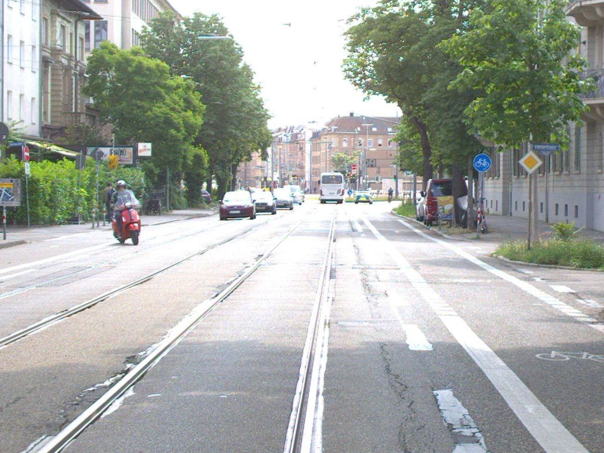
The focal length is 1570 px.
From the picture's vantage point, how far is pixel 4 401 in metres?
11.1

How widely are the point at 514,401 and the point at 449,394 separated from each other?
0.49 m

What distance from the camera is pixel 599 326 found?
1851 centimetres

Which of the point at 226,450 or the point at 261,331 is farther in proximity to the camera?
the point at 261,331

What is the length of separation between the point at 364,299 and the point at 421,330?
4.65m

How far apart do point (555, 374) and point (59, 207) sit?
47.5 m

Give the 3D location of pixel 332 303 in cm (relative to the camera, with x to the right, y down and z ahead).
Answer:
(40, 102, 2094)

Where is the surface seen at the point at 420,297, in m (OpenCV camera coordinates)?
(1.68, 1.00, 22.13)

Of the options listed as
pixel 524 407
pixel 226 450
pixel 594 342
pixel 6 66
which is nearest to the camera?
pixel 226 450

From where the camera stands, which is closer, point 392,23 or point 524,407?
point 524,407

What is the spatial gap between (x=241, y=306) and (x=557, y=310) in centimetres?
419

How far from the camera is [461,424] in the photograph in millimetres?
10350

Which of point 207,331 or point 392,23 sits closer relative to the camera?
point 207,331

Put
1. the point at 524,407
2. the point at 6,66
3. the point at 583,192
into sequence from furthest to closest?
the point at 6,66 → the point at 583,192 → the point at 524,407

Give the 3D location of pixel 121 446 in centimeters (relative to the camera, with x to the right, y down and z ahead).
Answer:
(-106, 128, 930)

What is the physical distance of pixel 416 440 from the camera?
9.70 m

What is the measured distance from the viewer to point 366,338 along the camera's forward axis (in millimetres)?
16109

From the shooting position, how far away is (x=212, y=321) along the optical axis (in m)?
18.1

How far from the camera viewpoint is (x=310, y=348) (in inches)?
591

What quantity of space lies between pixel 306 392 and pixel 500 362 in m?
2.79

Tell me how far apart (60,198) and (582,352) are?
4654cm

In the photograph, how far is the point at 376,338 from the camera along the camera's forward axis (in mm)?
16086

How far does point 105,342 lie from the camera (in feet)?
50.6
